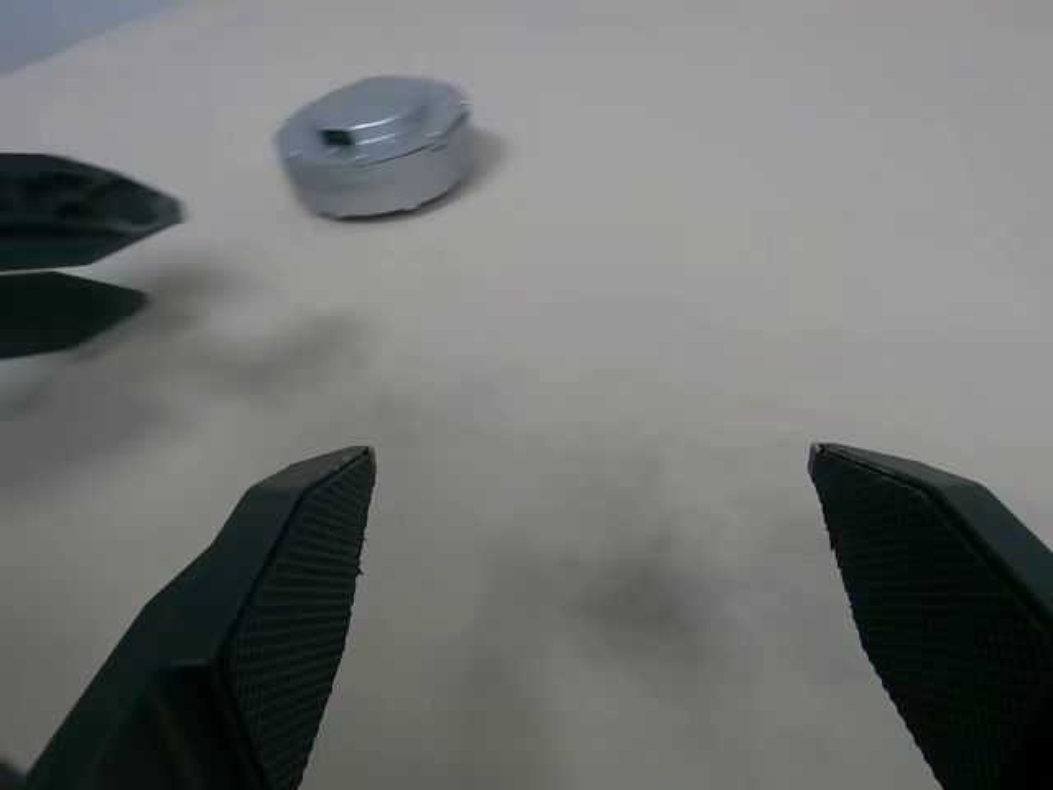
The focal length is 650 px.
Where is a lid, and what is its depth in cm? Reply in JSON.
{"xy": [375, 145], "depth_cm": 27.6}
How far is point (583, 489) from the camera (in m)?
0.173
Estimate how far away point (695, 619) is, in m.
0.140
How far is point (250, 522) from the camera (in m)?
0.071
